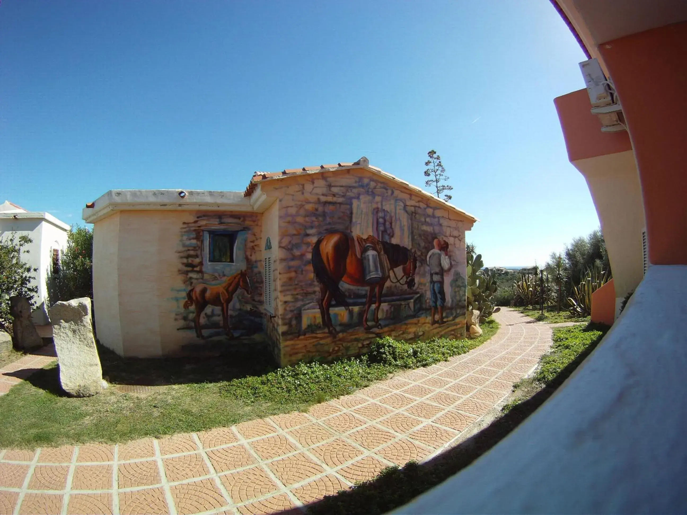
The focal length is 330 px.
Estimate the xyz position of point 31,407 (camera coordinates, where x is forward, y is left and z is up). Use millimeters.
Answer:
(4945, 4723, -2266)

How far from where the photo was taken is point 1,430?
423 centimetres

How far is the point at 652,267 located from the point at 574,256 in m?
19.9

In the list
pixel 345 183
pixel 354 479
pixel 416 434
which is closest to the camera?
pixel 354 479

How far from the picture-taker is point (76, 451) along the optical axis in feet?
12.8

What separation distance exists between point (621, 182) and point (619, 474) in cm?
932

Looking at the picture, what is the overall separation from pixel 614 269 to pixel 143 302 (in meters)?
11.6

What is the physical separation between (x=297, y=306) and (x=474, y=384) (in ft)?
12.0

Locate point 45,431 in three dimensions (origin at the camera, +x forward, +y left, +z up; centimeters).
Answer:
(426, 389, -227)

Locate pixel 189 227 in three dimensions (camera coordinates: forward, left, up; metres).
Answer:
(7.84, 3.70, 0.71)

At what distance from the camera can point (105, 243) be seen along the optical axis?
8258 millimetres

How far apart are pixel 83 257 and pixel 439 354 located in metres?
13.6

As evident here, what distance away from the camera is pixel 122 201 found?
7.45 m

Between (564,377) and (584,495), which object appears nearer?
(584,495)

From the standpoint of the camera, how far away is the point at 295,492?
3230 millimetres

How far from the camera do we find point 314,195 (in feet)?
22.8

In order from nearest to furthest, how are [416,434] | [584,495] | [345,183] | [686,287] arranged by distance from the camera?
[584,495] < [686,287] < [416,434] < [345,183]

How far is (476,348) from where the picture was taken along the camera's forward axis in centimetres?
875

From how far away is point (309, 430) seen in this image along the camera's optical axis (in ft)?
14.5

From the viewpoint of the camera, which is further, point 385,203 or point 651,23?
point 385,203

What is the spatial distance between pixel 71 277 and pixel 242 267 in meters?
9.09

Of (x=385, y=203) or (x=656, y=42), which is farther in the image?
(x=385, y=203)

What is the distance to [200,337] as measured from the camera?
25.7 ft
